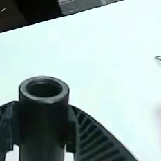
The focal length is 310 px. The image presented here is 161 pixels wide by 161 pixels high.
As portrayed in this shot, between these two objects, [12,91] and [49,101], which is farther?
[12,91]

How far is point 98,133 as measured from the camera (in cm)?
11.9

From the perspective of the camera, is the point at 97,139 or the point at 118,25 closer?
the point at 97,139

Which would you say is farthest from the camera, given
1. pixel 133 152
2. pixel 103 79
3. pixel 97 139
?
pixel 103 79

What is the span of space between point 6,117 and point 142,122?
259mm

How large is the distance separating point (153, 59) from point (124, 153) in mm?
315

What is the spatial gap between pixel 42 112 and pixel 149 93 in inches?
10.74

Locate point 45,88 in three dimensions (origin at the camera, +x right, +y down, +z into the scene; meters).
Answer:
(-0.016, 0.004, 0.142)

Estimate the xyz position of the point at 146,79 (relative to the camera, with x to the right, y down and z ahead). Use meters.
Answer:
(0.080, -0.001, 0.392)

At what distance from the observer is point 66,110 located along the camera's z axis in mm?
134

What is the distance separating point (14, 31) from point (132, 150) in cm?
24.1

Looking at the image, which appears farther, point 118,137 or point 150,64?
point 150,64

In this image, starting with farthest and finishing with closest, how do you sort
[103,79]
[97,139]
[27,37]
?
[27,37] > [103,79] > [97,139]

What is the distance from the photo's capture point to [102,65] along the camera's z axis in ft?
1.345

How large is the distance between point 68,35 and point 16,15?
899mm

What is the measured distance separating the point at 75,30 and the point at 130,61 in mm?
94

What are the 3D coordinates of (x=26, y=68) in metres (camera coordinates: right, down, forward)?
(-0.073, -0.017, 0.419)

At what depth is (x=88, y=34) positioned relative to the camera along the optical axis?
1.440ft

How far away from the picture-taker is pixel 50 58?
16.70 inches

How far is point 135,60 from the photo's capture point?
1.342 ft

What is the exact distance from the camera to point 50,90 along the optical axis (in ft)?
0.469

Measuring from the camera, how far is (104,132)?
0.388 feet

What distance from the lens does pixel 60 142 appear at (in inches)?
5.45
